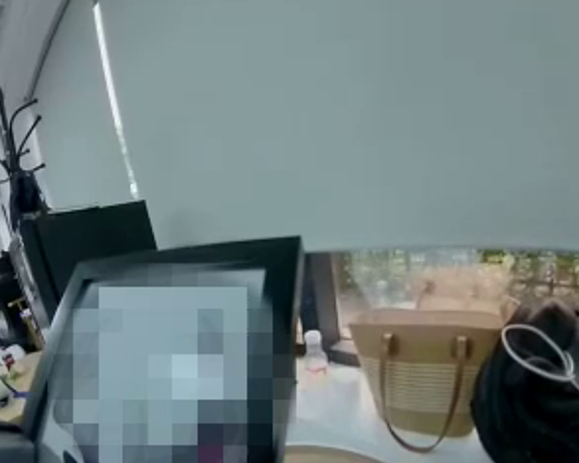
The camera's distance to point (83, 190) comes out to 166.2 cm.
The distance between the lens and point (2, 363) is 104.9 cm.
Point (415, 460) has a depth from the camera of 47.3 cm.
Looking at point (24, 339) and point (459, 428), what sits nearer the lens is point (459, 428).
The estimated distance from point (2, 363) to point (83, 190) is 111.1 cm.
From where the picture was taken, point (200, 171) is about 101.0 cm away.
distance from point (459, 428) to point (200, 171) is roughly 103.5 cm
In this image, the depth of point (0, 369) is roughly 100.6 cm.
